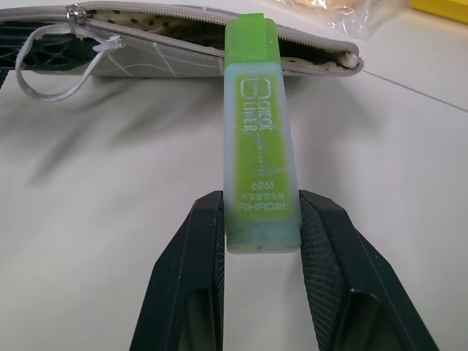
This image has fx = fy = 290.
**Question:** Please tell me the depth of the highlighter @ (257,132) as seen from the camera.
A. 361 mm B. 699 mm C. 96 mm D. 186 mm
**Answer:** C. 96 mm

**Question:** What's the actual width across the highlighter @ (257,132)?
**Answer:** 22 mm

